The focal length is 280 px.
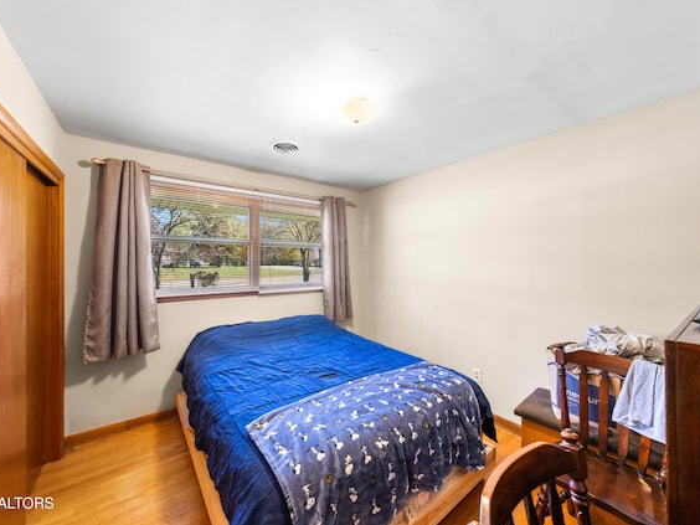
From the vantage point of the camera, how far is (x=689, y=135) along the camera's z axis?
1629mm

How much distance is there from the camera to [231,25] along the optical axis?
3.63ft

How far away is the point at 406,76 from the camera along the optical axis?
4.73ft

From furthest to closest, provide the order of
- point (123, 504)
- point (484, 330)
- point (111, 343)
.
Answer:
point (484, 330) > point (111, 343) > point (123, 504)

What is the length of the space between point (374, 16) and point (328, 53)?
26 centimetres

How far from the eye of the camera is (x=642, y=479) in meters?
1.19

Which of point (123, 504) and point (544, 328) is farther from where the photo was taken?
point (544, 328)

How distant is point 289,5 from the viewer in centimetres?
102

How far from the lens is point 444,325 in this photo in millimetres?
2783

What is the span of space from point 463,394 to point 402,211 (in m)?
2.06

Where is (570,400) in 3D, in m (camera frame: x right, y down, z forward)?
(1.19, 0.75, 1.58)

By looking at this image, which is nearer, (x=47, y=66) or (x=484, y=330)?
(x=47, y=66)

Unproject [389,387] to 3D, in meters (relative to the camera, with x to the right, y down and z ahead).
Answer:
(0.21, 0.68, 1.54)

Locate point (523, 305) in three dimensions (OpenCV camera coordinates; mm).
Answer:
(1340, 338, 2254)

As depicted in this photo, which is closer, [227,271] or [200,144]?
[200,144]

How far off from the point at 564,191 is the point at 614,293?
0.74 metres

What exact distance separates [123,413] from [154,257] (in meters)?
1.27

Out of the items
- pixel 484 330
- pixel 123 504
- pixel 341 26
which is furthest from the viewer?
pixel 484 330

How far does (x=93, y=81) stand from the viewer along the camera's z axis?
1.41 metres

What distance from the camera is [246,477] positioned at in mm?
1025

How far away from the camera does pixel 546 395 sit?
6.38 ft

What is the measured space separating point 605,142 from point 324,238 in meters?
2.42

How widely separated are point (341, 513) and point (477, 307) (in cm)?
195
